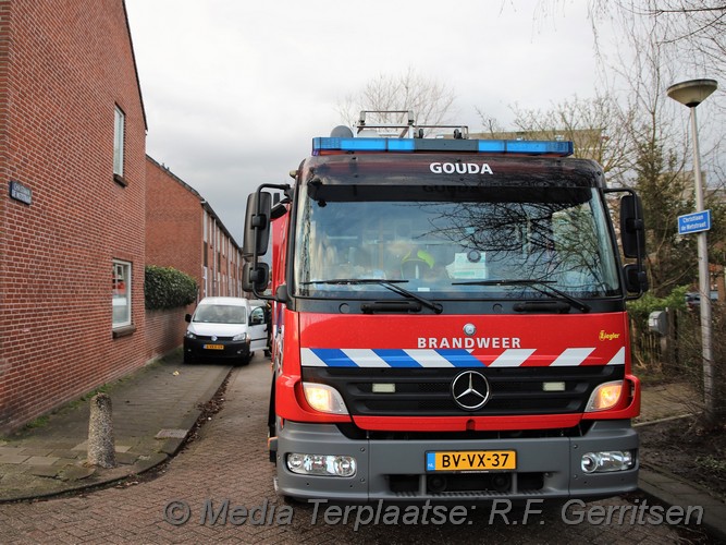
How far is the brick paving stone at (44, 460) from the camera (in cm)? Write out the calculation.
Endpoints: (25, 460), (58, 460)
Physical size ~ 32.0 cm
Size in pixels = 58 - 25 = 33 px
Focal length ~ 580 px
Distance = focal length * physical size / size in pixels = 580 * 32.0 / 33 = 562.4 cm
